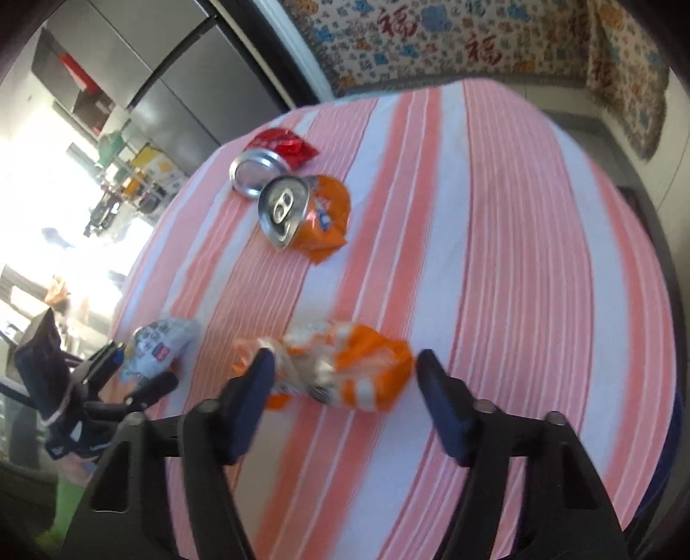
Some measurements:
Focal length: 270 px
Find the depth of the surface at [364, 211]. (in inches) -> 7.6
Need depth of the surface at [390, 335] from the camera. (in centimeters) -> 14.6
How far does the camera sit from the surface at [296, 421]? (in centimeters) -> 14.6
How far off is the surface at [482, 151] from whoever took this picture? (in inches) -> 6.5
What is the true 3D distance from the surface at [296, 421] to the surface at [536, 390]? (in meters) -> 0.138
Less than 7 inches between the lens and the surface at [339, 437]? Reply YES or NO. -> YES
